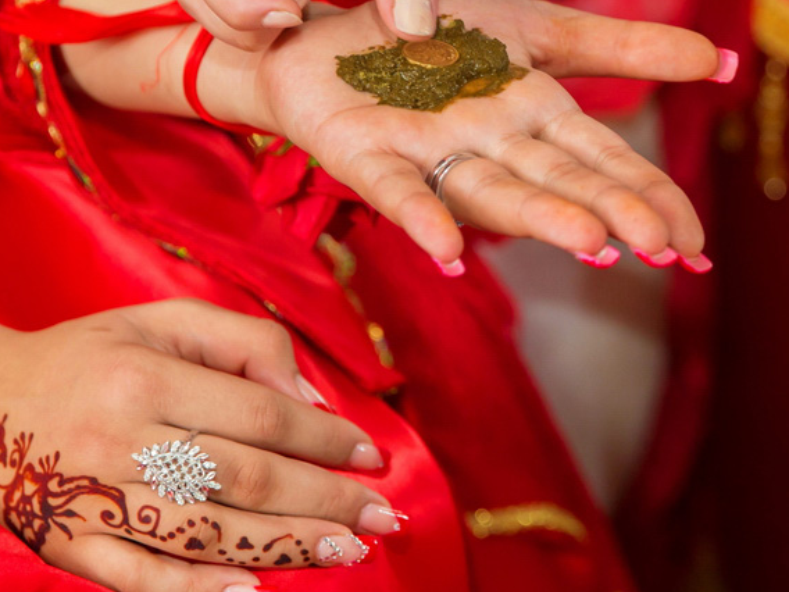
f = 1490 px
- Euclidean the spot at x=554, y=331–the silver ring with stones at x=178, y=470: 46.7 cm
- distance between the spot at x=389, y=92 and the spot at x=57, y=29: 14.3 cm
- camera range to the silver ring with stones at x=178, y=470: 48.4 cm
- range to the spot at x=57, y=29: 57.7 cm
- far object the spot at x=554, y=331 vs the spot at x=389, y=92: The spot at x=554, y=331
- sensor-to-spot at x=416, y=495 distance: 52.9 cm
